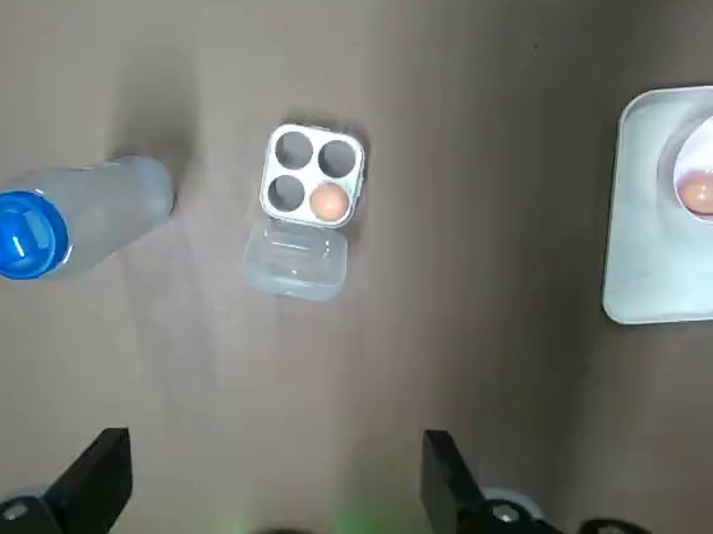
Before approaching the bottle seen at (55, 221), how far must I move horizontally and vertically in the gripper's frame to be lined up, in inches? 6.9 inches left; 2.5 inches up.
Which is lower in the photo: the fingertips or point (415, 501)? Point (415, 501).
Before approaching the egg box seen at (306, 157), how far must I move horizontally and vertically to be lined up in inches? 0.0 inches right; 5.2 inches up.
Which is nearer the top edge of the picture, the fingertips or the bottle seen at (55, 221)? The bottle seen at (55, 221).
